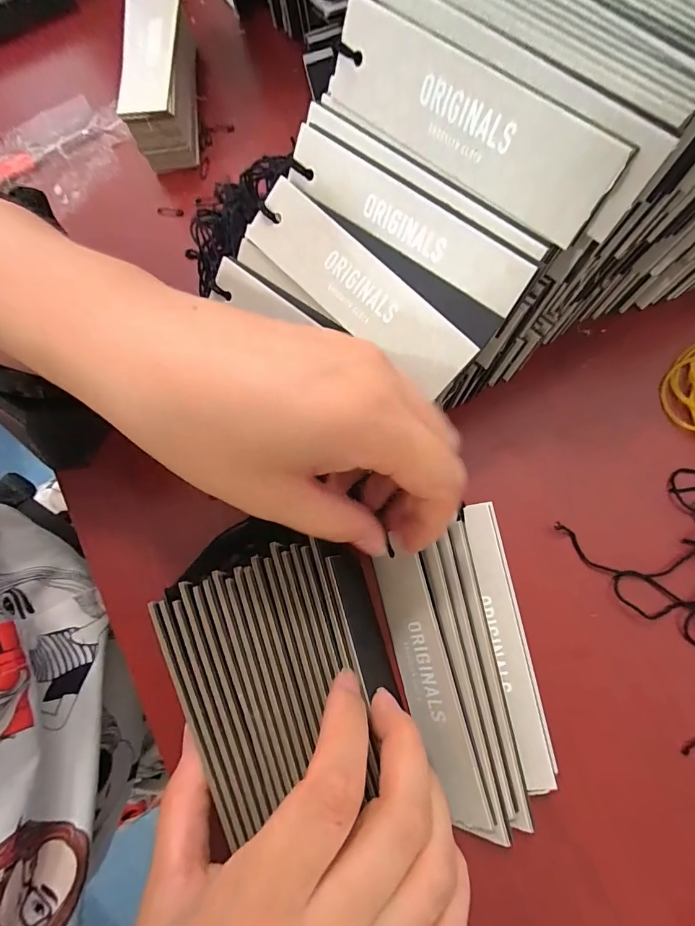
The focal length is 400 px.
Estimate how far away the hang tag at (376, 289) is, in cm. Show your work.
Edge pixels: (266, 200), (460, 372)
Physical size ~ 11.9 cm
Size in pixels = sqrt((460 - 266)**2 + (372 - 200)**2) = 259 px
Depth = focal length * physical size / size in pixels = 400 * 11.9 / 259 = 18.4 cm
